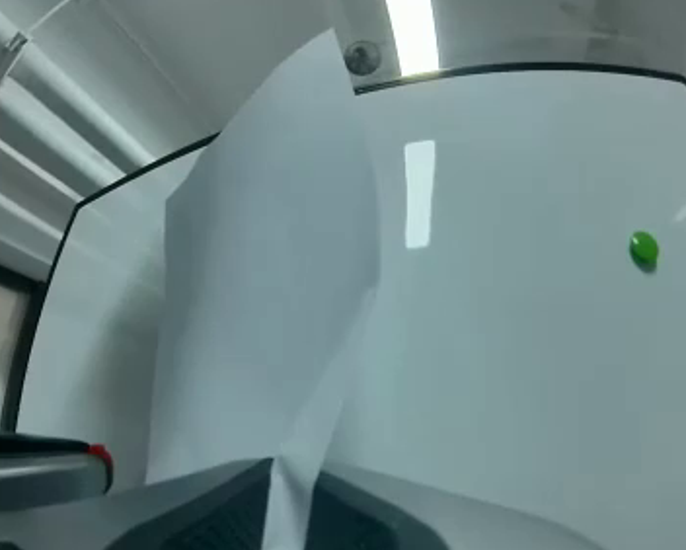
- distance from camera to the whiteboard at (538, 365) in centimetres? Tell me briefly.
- Looks like 19.8 centimetres.
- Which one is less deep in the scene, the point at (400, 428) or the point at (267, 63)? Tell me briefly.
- The point at (400, 428), it seems.
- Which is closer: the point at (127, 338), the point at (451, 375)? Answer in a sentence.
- The point at (451, 375) is nearer the lens.
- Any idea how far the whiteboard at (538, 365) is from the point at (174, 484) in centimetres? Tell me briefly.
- Best guess: 23.7 centimetres.
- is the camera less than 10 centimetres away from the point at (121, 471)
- no
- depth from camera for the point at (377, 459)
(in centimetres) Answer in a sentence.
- It's 19.2 centimetres away.
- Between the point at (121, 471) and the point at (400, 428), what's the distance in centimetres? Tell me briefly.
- roughly 29.4 centimetres
